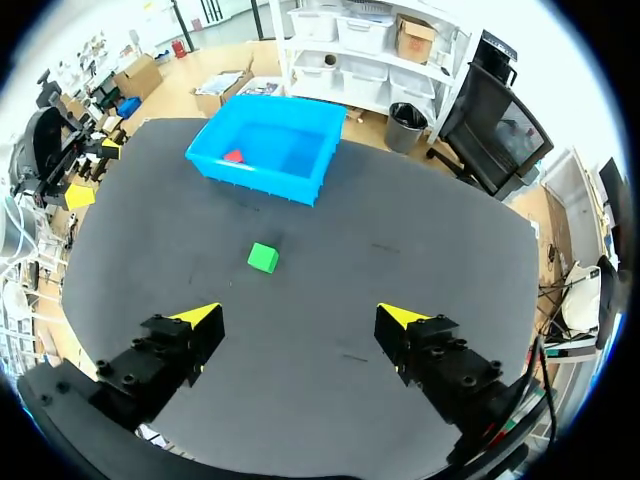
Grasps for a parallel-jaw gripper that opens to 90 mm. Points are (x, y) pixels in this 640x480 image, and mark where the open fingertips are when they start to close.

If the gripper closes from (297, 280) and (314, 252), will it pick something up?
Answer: No

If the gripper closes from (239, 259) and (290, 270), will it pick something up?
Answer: Yes

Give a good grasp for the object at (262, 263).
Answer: [[248, 253], [282, 267]]

